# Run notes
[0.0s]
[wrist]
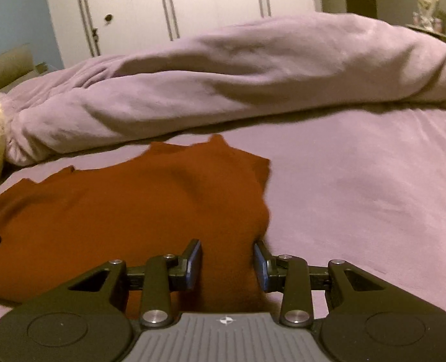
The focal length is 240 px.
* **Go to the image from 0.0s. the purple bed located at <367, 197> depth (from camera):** 21 cm.
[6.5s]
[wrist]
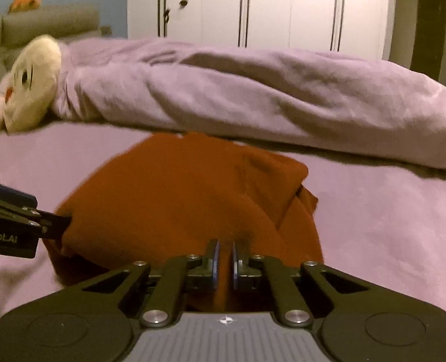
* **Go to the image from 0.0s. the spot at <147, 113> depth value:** 38 cm.
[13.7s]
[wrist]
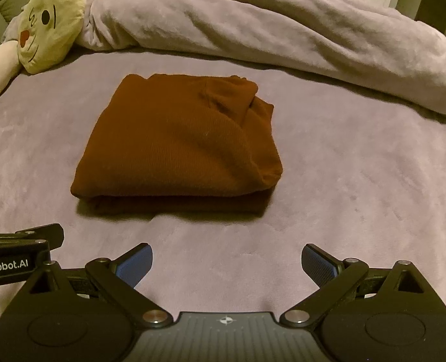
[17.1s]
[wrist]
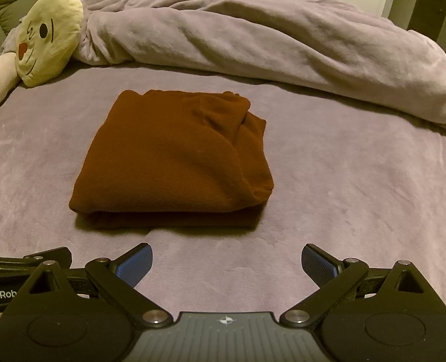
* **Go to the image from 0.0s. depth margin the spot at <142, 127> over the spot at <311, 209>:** 18 cm.
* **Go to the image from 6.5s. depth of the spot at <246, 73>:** 41 cm.
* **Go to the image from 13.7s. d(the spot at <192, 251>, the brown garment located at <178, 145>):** 11 cm.
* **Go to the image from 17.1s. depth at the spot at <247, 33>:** 42 cm.
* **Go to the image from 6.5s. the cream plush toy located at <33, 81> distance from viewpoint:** 43 cm.
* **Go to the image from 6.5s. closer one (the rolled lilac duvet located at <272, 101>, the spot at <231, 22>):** The rolled lilac duvet located at <272, 101>.
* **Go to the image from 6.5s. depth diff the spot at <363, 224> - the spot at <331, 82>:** -10 cm.
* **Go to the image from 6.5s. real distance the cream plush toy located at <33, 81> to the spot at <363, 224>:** 73 cm.
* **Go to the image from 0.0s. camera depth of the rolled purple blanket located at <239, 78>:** 35 cm.
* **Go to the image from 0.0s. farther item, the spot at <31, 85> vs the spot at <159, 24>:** The spot at <159, 24>.
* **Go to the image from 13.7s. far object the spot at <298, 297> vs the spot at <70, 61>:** The spot at <70, 61>.
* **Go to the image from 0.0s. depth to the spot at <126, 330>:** 5 cm.
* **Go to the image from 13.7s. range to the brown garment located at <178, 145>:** 24 cm.
